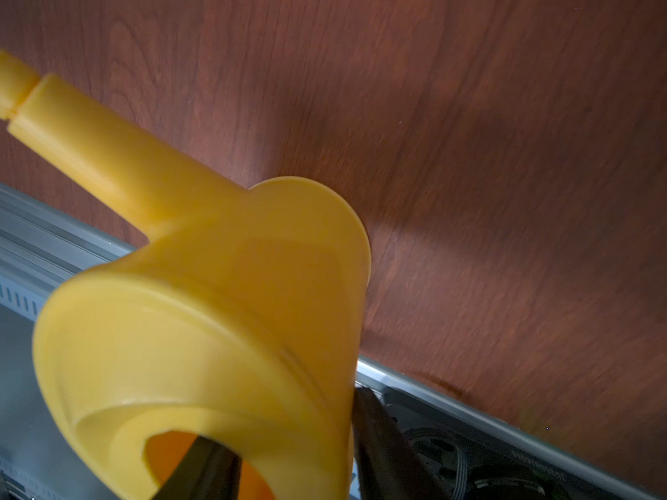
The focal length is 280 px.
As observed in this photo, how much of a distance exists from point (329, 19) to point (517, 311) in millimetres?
211

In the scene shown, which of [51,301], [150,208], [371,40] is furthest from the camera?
[371,40]

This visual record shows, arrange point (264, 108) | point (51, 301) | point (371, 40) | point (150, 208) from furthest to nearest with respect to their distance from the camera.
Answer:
point (264, 108) → point (371, 40) → point (150, 208) → point (51, 301)

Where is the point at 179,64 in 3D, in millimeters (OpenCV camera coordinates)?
(-114, -127, 192)

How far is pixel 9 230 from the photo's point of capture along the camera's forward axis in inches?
10.64

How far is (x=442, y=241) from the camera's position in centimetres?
19.7

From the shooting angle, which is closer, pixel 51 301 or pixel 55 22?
pixel 51 301

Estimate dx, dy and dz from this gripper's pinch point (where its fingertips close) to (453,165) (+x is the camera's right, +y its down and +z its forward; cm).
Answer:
(8.3, -9.8, 8.8)

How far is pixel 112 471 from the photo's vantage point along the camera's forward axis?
5.8 cm

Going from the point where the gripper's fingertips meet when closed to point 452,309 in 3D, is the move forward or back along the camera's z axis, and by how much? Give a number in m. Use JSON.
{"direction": "forward", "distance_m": 0.113}

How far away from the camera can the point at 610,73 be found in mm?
160

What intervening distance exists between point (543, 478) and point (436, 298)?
0.130 m

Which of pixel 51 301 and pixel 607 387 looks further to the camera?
pixel 607 387

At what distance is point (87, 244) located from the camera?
256mm

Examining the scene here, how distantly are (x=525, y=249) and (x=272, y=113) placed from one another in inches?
7.21

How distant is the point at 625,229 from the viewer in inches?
7.02

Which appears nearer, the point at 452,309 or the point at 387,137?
the point at 387,137

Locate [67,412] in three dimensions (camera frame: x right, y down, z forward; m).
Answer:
(-0.067, 0.039, 0.064)

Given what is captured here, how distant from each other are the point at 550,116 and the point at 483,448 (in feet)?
0.560

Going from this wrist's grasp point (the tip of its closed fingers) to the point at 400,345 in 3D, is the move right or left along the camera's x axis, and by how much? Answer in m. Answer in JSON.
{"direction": "right", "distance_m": 0.061}

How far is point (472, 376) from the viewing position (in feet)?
0.722

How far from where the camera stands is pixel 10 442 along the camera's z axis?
0.400 metres

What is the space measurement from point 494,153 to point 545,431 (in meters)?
0.188

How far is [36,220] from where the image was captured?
260 mm

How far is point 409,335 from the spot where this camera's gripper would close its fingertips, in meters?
0.141

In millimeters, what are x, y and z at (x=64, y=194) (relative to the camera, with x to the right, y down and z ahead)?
(-263, -50, 244)

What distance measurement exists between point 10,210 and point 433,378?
17.54 inches
